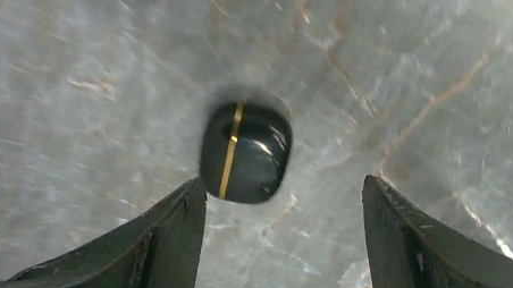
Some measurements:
[request] For my lab report, what is the width of the black case in millimeters?
[reply] 43 mm.
[request] distance camera the black case
Use millimeters.
[reply] 214 mm.
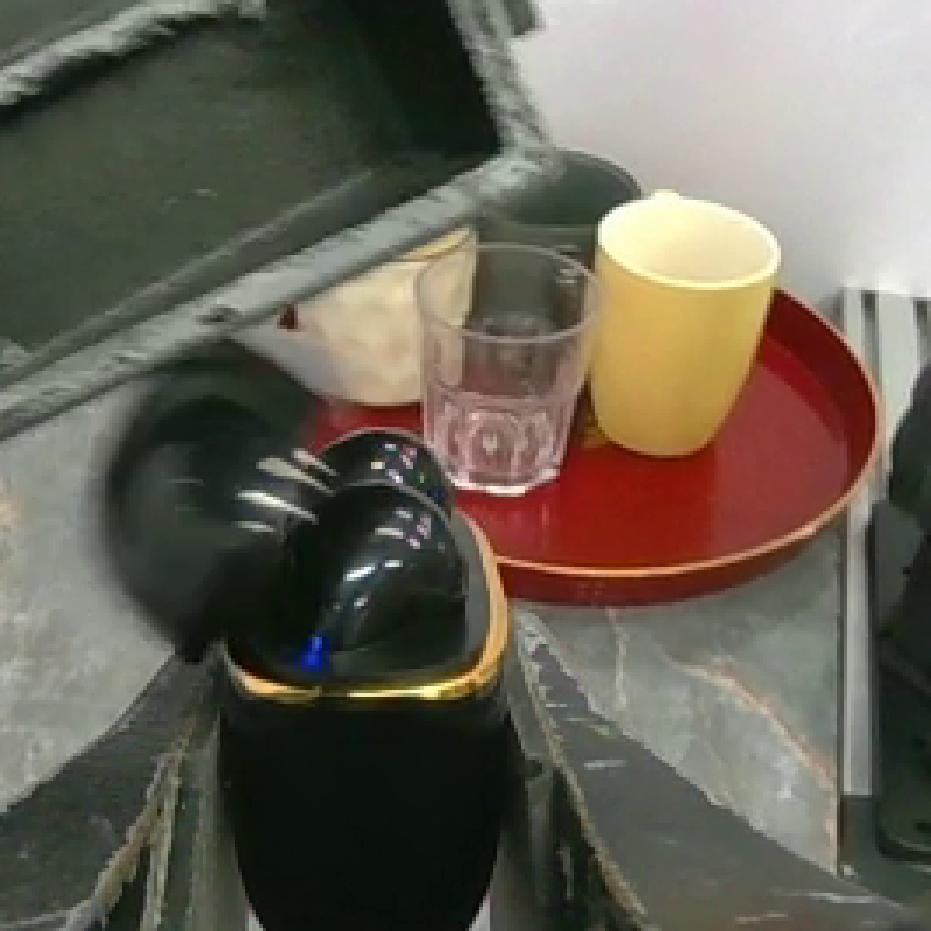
[request] For my lab report, what is the width of the yellow ceramic cup at pixel (687, 320) in millimeters?
[reply] 73 mm.
[request] distance camera the dark green cup at pixel (575, 190)
Use millimeters.
[reply] 698 mm.
